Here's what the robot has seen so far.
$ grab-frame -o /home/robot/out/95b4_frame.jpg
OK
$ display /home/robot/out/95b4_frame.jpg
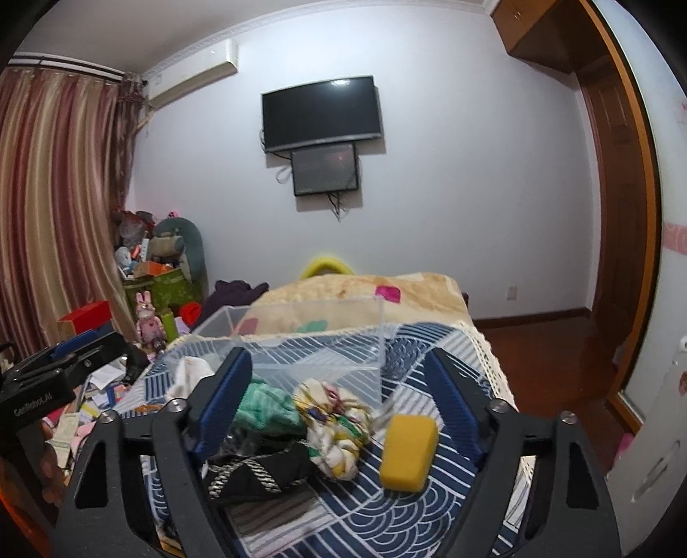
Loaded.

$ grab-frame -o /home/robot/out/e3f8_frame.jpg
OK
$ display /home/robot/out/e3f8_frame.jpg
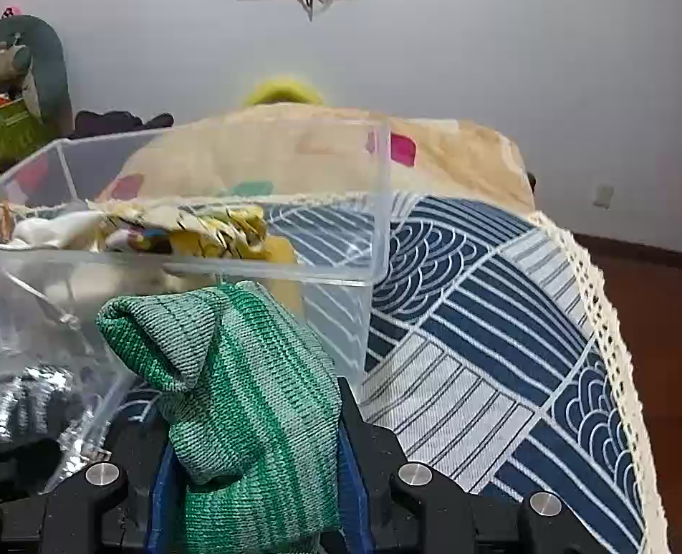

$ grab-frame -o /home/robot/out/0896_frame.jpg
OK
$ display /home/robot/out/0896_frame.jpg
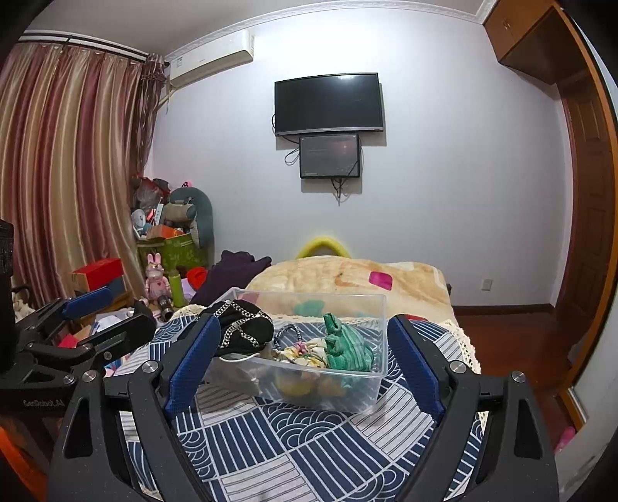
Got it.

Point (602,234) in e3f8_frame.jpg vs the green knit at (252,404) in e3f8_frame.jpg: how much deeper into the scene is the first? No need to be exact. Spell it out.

one hundred fifty-five centimetres

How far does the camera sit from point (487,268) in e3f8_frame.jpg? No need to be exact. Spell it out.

twenty-two centimetres

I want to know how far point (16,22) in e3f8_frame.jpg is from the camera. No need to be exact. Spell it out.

one hundred twenty centimetres

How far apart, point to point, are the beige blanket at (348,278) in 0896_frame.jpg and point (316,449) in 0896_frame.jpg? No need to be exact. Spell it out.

sixty-five centimetres

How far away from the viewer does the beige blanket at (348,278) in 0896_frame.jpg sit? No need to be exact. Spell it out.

eighty centimetres

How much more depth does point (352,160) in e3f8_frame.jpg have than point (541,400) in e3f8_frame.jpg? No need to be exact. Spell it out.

forty-nine centimetres

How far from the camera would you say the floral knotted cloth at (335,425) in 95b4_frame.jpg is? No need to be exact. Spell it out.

eighteen centimetres

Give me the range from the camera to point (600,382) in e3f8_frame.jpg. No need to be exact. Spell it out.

eighteen centimetres

